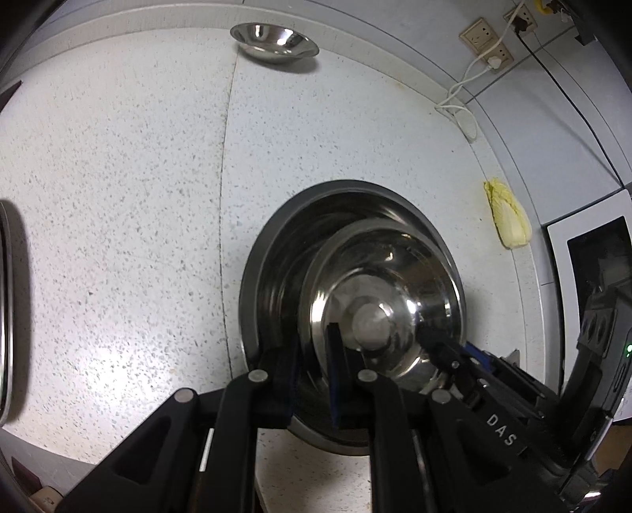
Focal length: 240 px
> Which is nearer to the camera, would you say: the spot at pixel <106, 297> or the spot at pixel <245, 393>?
spot at pixel <245, 393>
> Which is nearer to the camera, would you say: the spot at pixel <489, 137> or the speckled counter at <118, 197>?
speckled counter at <118, 197>
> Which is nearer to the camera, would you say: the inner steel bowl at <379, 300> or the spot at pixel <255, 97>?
inner steel bowl at <379, 300>
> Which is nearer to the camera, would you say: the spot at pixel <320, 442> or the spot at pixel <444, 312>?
spot at pixel <320, 442>
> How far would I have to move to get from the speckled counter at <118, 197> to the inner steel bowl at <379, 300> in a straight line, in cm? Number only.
21.3
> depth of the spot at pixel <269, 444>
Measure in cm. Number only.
14.3
